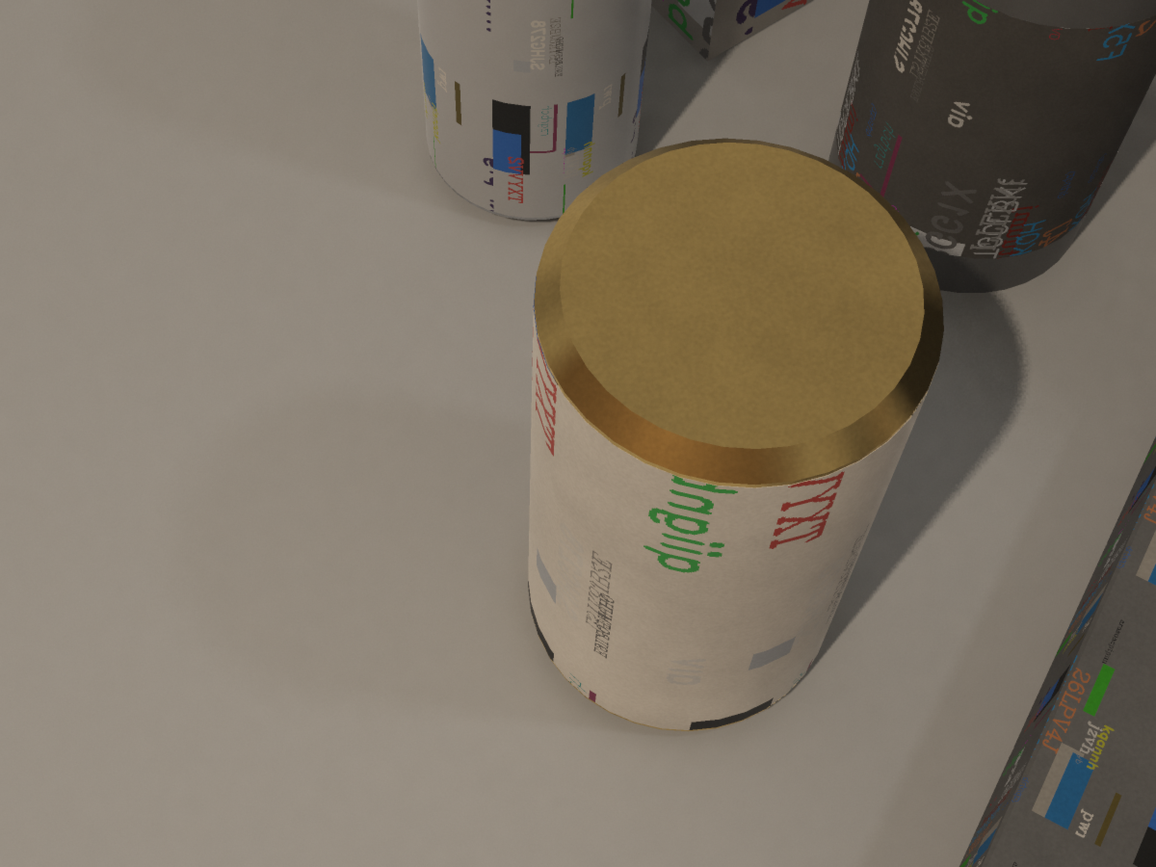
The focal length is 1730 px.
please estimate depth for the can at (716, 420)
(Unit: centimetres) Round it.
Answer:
26
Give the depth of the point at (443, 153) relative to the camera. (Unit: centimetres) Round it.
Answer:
42
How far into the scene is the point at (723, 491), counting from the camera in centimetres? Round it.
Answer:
27
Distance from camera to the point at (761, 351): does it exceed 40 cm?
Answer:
No
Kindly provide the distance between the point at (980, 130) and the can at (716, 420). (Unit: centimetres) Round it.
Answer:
14
